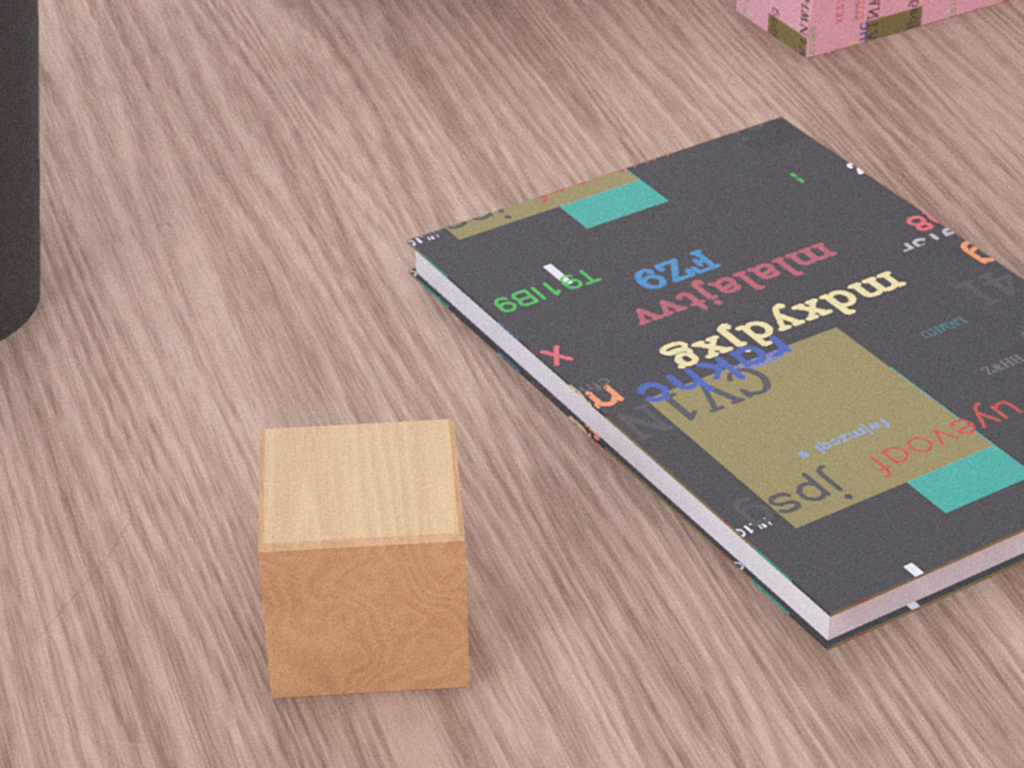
Operator: Not the length, the width: how wide is the cube at 362,559 (cm)?
Robot: It's about 4.4 centimeters across.
Operator: Could you estimate how far the cube at 362,559 is from the camera (cm)?
Robot: Looks like 53.2 centimeters.
